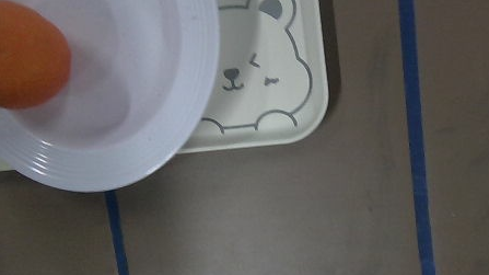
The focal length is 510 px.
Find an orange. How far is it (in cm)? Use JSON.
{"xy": [18, 59], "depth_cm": 32.1}
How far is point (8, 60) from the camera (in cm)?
31.9
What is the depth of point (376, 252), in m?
0.371
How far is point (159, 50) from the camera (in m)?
0.370
